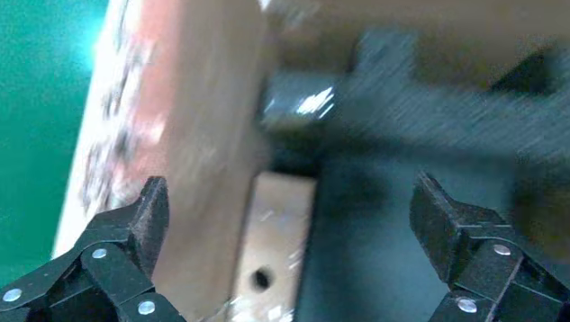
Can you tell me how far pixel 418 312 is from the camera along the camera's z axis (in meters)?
0.312

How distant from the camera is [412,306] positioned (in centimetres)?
31.3

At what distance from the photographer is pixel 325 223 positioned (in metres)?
0.327

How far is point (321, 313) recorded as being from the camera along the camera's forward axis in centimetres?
31.8

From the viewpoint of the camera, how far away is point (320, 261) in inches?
12.75

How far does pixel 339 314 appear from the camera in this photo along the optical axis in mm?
317

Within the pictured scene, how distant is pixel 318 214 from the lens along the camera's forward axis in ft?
1.075
